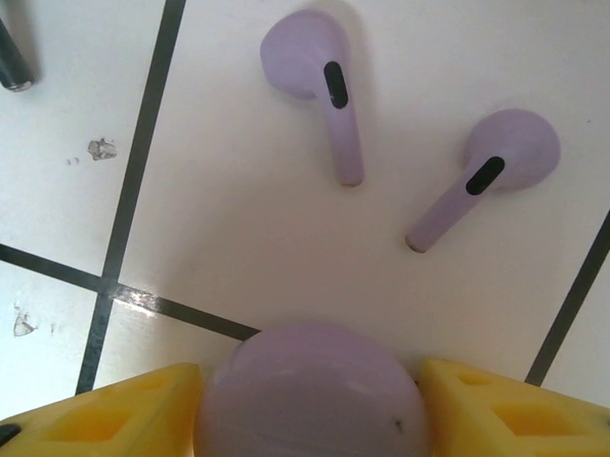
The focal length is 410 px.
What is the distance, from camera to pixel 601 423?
63 millimetres

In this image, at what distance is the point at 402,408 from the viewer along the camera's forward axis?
76mm

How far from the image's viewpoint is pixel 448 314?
0.090 meters

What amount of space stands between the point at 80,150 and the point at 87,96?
0.038 ft

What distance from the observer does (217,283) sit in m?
0.091

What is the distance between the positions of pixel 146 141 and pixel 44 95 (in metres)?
0.024

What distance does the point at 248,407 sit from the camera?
7.6 centimetres

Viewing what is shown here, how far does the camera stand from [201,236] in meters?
0.089

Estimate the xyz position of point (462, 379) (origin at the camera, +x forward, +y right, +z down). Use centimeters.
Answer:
(7.8, 3.1, 3.0)

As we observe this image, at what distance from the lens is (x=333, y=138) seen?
0.078 metres

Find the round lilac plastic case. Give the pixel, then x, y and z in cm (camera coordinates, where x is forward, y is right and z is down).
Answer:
[311, 407], at (7.5, 0.1, 3.4)

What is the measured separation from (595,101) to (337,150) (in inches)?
2.06

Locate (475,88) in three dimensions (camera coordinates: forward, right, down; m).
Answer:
(0.081, 0.034, -0.028)

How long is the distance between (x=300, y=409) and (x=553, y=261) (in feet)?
0.202

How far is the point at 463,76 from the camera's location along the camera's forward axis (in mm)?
80
